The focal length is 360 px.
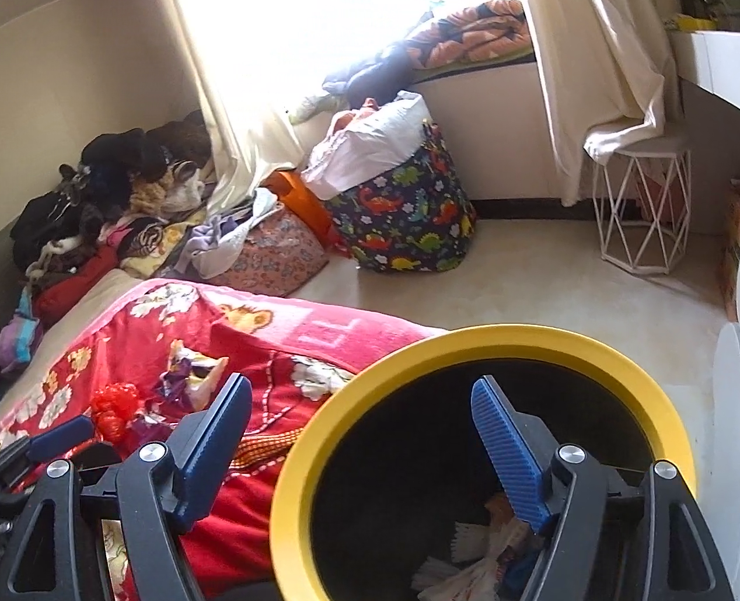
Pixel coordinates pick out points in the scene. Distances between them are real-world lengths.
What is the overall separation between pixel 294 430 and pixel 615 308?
97.4 cm

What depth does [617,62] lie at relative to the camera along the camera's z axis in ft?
2.20

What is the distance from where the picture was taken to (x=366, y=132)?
105.3 cm

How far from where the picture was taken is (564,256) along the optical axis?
44.47 inches

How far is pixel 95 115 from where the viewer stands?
5.635 ft

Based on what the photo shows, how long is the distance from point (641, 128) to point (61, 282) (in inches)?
88.62

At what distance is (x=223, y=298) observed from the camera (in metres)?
0.56

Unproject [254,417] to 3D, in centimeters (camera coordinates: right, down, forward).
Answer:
(-11.1, 11.4, 32.3)

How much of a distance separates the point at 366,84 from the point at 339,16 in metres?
0.64

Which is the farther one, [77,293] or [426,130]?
[77,293]

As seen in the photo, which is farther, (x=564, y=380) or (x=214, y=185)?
(x=214, y=185)

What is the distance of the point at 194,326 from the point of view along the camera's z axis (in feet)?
1.56

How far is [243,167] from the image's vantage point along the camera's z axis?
5.417 ft

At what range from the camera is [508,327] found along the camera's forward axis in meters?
0.28

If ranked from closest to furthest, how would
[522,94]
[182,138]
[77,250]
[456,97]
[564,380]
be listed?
[564,380]
[522,94]
[456,97]
[77,250]
[182,138]

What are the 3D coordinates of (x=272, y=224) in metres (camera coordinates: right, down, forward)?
(-0.429, -0.333, 1.512)

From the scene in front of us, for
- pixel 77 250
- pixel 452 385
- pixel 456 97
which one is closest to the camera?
pixel 452 385

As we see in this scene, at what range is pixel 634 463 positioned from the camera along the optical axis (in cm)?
17.9

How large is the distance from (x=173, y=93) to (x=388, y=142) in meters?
2.10

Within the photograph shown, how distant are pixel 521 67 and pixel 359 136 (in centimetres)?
64.5

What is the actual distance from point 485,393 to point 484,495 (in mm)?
307

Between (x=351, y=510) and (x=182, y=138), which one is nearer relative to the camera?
(x=351, y=510)

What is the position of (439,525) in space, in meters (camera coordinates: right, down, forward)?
(0.079, 0.253, 0.340)
